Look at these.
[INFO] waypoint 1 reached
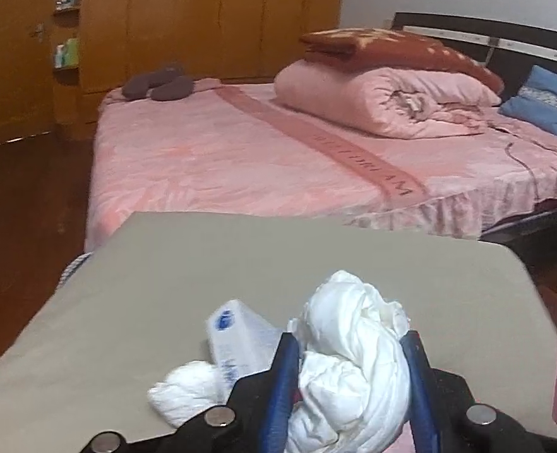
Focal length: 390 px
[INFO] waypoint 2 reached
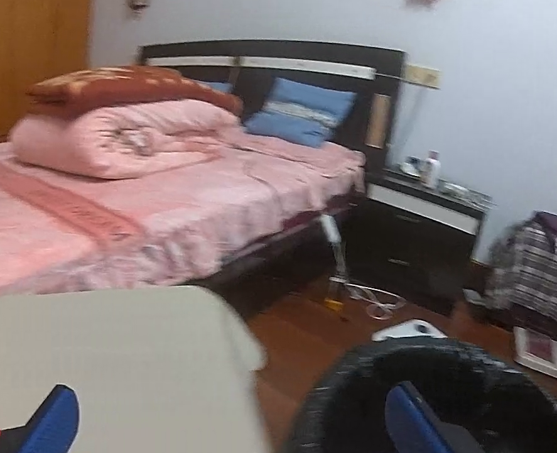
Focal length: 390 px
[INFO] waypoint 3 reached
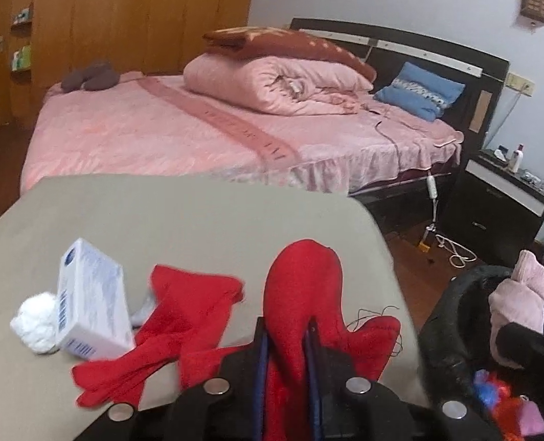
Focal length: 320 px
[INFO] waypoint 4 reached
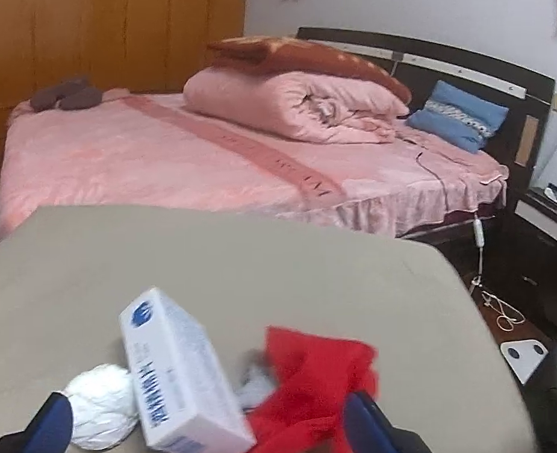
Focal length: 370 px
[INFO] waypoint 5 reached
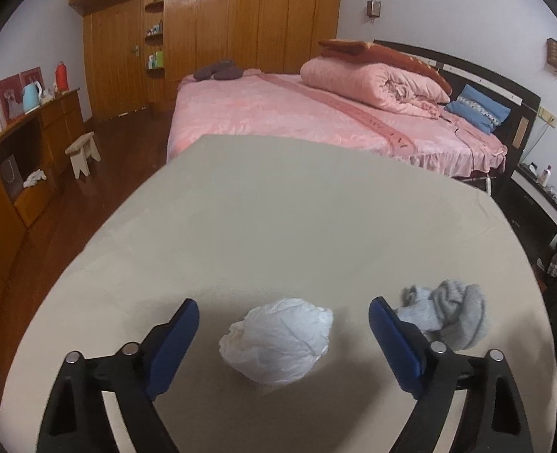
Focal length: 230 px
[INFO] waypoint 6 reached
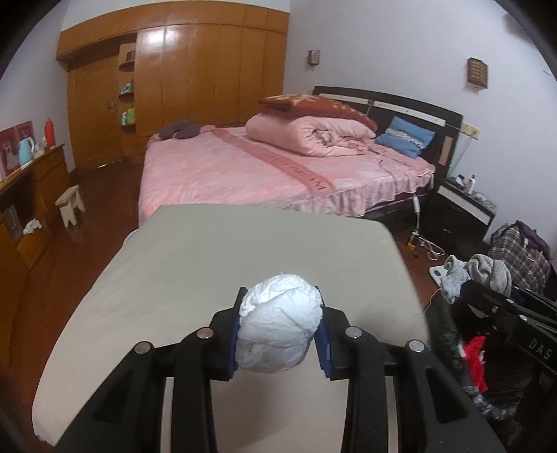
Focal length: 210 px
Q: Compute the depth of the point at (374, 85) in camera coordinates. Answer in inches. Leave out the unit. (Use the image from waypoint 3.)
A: 75.6
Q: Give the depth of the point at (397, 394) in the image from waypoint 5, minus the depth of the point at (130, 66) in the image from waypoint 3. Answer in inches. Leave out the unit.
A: -98.4
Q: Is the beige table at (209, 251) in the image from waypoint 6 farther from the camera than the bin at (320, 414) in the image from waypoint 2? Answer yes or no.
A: Yes.
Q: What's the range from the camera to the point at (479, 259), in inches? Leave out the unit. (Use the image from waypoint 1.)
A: 18.1
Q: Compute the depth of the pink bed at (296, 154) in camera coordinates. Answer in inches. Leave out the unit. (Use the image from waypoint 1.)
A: 38.5
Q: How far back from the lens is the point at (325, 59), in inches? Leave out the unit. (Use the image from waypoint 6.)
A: 78.0
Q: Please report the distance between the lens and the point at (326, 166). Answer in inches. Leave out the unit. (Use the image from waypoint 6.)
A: 39.0
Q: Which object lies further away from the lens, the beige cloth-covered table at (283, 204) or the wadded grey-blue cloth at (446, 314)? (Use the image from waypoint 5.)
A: beige cloth-covered table
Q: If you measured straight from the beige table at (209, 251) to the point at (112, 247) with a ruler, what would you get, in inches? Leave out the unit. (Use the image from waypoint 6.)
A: 49.2
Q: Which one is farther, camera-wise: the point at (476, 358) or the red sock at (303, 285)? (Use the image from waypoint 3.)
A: point at (476, 358)
